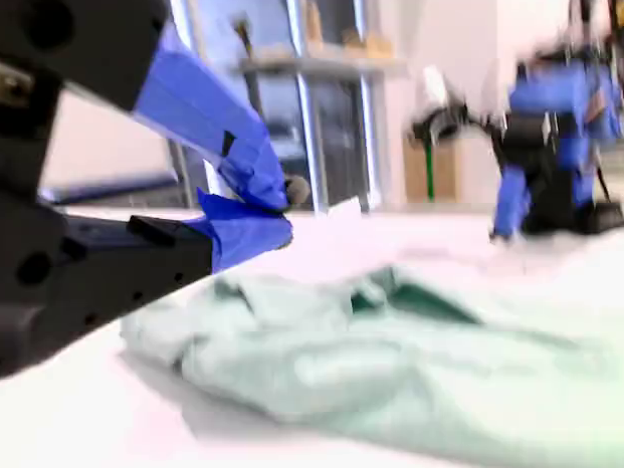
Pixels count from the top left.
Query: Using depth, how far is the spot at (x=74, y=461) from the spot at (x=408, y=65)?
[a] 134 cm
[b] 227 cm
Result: b
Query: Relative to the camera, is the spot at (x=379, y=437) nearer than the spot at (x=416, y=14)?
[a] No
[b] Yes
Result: b
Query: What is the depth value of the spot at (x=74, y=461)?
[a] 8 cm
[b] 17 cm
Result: b
